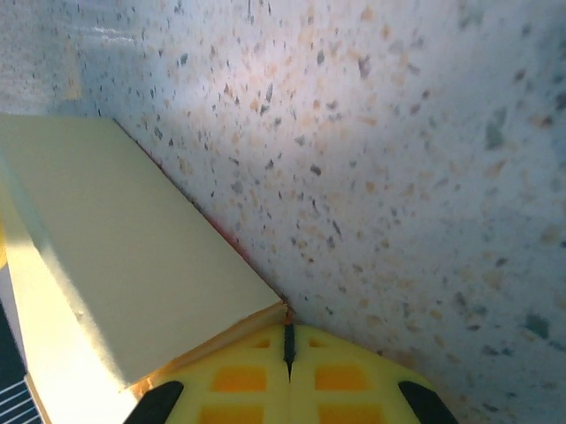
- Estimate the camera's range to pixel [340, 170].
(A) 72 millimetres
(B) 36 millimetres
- A
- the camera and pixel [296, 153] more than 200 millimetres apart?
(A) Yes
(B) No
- B
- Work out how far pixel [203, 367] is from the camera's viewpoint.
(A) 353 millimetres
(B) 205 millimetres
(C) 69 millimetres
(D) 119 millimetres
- C
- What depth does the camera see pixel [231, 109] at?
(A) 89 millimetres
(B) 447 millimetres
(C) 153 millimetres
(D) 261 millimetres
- A
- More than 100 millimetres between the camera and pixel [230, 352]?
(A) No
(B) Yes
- A
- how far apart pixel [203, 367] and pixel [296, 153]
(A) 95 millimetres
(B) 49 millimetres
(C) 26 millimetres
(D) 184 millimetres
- B
